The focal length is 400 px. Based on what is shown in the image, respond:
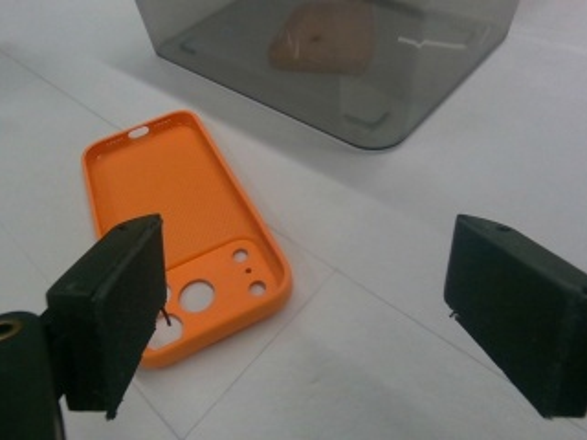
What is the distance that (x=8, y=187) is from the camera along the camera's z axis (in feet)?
0.774

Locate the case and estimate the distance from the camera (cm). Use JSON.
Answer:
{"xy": [175, 211], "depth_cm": 20.8}

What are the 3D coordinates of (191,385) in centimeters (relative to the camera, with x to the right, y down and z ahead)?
(-4.1, 6.6, 15.6)

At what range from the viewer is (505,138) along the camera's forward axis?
0.733 ft

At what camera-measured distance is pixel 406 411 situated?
14.4 cm

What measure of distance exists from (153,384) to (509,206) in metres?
0.179

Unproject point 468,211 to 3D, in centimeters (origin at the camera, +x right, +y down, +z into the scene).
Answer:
(8.3, -0.4, 19.5)

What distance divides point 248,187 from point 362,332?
9.9 centimetres

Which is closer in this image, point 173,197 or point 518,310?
point 518,310

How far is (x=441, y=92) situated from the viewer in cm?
23.2

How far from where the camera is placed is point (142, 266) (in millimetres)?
83

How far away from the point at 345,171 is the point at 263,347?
10.5 cm

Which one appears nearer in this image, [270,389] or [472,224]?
[472,224]

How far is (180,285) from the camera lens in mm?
180

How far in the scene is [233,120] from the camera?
10.05 inches

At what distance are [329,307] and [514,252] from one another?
3.89 inches

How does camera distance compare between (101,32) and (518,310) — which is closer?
(518,310)

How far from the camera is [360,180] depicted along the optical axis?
8.39 inches
